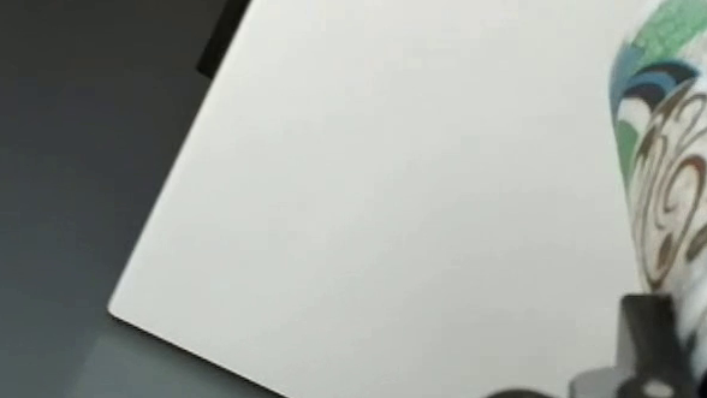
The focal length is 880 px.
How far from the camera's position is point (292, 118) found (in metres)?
0.42

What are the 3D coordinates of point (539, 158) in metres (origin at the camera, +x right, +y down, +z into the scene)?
(0.085, -0.019, 0.402)

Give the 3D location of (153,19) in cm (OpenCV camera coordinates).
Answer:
(-15.5, -14.1, 75.4)

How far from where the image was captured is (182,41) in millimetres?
751

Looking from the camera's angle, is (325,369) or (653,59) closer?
(653,59)

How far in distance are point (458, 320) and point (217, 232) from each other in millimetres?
129

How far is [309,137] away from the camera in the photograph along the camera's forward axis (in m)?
0.42

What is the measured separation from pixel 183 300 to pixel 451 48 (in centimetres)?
20.0

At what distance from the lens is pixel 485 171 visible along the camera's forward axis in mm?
411

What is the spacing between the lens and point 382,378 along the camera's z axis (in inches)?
18.94

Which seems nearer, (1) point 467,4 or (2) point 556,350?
(1) point 467,4

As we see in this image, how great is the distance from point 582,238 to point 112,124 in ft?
1.14

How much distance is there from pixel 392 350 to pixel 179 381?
115 millimetres

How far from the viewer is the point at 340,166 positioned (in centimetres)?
42.6

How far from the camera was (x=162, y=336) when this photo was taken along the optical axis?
49.6 cm

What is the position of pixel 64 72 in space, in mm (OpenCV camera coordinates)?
(-192, -84, 649)

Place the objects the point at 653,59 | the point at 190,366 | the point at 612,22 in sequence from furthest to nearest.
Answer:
1. the point at 190,366
2. the point at 612,22
3. the point at 653,59

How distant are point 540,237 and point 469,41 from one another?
10.2 cm

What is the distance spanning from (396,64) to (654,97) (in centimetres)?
21.2

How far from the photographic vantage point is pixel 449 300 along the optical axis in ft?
1.47

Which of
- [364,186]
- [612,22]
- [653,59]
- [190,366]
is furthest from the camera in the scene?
[190,366]

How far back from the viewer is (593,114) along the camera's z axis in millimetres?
387

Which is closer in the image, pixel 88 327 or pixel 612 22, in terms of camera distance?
pixel 612 22
